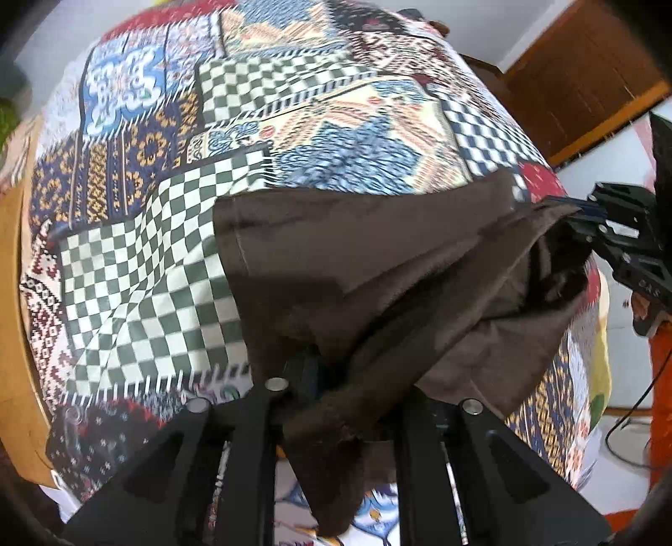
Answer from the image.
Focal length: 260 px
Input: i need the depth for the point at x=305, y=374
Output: Around 3.4 in.
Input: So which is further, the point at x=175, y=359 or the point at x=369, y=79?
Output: The point at x=369, y=79.
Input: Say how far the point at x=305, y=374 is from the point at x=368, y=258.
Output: Around 2.7 in.
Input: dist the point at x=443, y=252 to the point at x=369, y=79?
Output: Around 8.2 in.
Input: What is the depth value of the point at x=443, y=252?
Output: Around 4.8 in.
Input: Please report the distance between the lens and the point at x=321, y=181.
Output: Around 6.9 in.
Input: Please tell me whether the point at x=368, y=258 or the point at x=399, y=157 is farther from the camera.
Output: The point at x=399, y=157.
